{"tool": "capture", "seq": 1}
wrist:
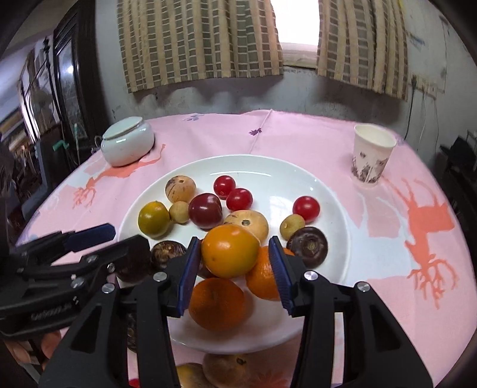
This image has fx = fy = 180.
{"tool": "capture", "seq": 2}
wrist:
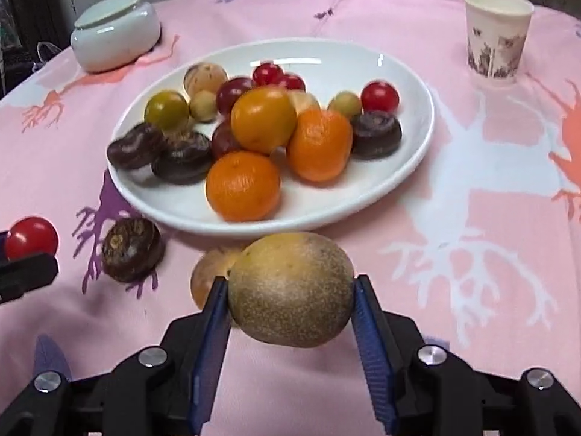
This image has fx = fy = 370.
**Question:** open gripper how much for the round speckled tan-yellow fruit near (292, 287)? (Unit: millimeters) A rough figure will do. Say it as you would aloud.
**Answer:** Thirty-eight millimetres.

